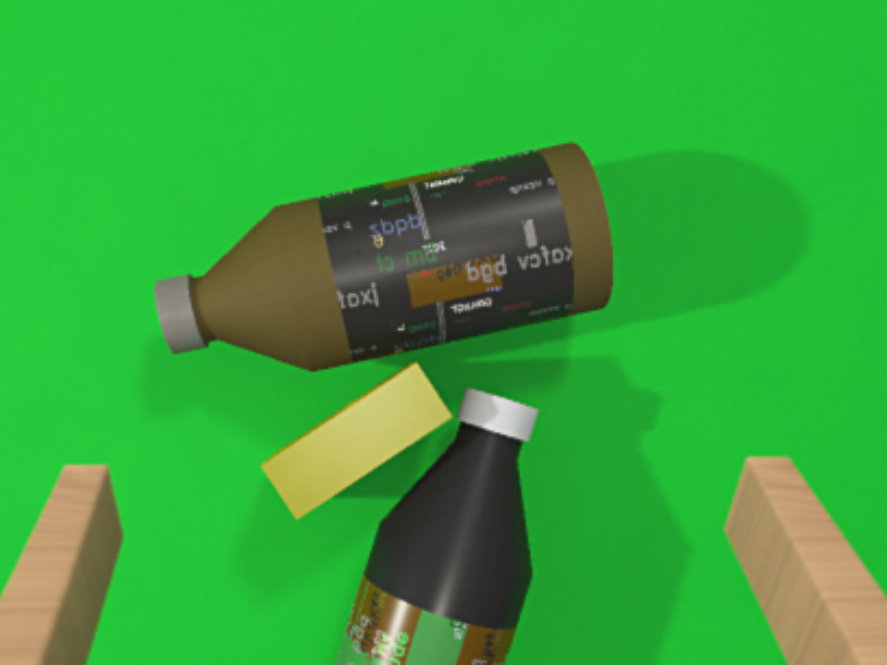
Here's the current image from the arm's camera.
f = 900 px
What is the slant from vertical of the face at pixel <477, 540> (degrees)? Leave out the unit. 65
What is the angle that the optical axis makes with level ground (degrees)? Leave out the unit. 84
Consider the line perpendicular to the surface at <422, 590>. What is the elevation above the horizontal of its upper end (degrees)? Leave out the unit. 69
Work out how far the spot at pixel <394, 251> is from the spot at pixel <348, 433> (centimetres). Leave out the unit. 7
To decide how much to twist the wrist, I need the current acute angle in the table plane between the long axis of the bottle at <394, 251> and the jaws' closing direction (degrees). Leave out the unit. 12
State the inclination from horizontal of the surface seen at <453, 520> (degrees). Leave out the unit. 30
